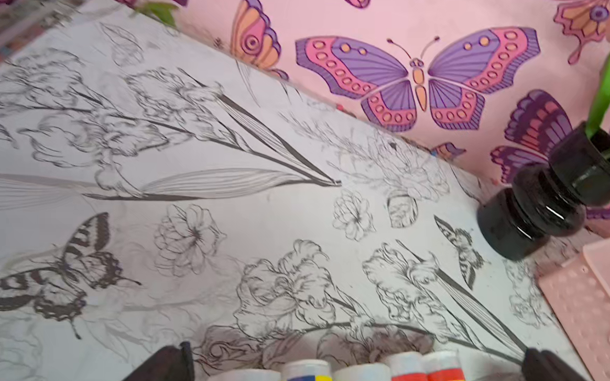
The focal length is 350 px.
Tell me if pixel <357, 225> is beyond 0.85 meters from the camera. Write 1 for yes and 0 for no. 0
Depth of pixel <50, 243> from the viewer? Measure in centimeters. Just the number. 28.8
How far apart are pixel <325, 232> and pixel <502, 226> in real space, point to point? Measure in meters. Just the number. 0.254
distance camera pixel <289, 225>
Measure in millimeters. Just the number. 368
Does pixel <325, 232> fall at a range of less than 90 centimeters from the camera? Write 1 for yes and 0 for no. 1
